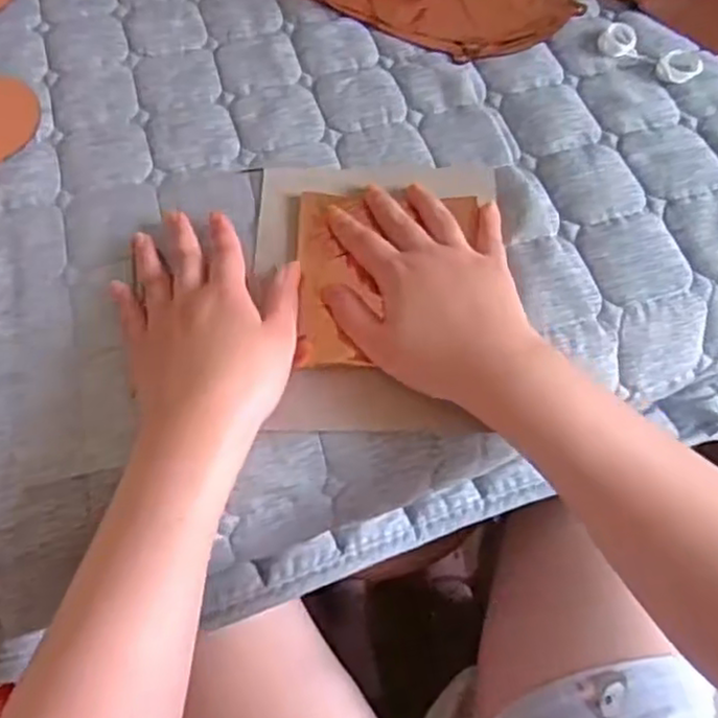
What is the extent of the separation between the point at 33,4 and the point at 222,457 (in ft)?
1.496

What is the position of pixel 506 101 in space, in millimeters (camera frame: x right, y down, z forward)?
(112, -196, 510)

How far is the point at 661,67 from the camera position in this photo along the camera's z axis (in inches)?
20.03

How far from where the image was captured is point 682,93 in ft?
1.657

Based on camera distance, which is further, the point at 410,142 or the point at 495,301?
the point at 410,142

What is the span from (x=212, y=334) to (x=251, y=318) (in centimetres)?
2.4

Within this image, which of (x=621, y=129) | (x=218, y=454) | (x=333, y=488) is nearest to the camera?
(x=218, y=454)

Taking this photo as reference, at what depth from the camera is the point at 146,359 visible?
0.408 m

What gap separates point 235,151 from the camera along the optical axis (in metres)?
0.509

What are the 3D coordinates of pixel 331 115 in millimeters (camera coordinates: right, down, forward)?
(-21, -187, 519)

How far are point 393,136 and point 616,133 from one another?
0.537 ft

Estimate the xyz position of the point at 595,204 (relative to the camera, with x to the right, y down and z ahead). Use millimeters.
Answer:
(162, -108, 469)

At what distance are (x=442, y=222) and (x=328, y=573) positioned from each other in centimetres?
28.9

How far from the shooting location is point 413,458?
17.55 inches

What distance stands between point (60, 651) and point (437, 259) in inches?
10.75

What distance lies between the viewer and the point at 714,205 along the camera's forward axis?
463 mm

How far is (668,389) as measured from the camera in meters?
0.474

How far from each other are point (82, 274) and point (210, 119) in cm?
15.2

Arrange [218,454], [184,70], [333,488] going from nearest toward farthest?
[218,454] < [333,488] < [184,70]

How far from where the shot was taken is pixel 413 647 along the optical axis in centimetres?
102.0

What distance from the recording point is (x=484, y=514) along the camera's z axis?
23.96 inches

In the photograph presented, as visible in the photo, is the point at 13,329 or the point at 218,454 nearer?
the point at 218,454
